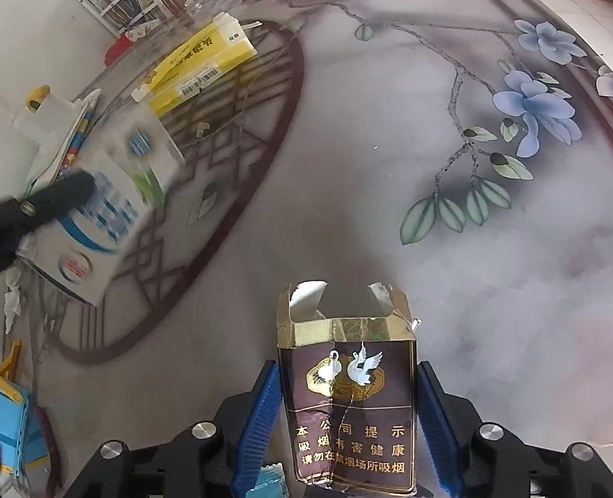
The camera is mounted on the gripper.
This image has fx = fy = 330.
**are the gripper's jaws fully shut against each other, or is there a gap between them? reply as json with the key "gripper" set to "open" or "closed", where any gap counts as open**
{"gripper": "open"}

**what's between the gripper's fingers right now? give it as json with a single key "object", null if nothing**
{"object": "dark brown cigarette pack with a torn open top"}

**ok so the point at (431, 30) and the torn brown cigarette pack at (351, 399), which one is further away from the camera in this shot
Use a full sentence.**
As for the point at (431, 30) and the torn brown cigarette pack at (351, 399), the farther away is the point at (431, 30).

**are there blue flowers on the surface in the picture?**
yes, blue flowers with leaves

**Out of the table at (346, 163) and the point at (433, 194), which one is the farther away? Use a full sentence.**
From the camera's viewpoint, the farther of the table at (346, 163) and the point at (433, 194) is the table at (346, 163).

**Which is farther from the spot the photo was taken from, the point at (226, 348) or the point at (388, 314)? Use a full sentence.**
Of the point at (226, 348) and the point at (388, 314), the one farther from the camera is the point at (226, 348).

